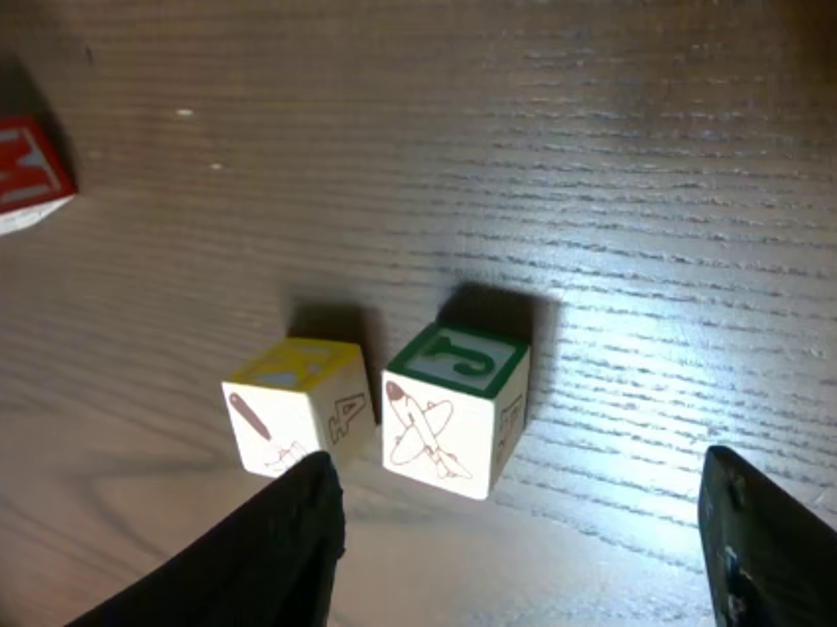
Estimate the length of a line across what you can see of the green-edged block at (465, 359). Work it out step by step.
Physical size ≈ 2.8 cm
Edges: (410, 345), (511, 372)
Apparent size = √((511 - 410)² + (372 - 345)²) = 105 px
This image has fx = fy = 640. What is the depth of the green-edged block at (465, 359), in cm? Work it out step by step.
Depth = focal length × physical size / apparent size = 640 × 2.8 / 105 = 17.1 cm
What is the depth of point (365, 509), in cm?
21.8
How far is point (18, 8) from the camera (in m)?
0.20
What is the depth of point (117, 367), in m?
0.24
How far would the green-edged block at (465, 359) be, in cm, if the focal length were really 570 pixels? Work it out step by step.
Depth = focal length × physical size / apparent size = 570 × 2.8 / 105 = 15.2 cm
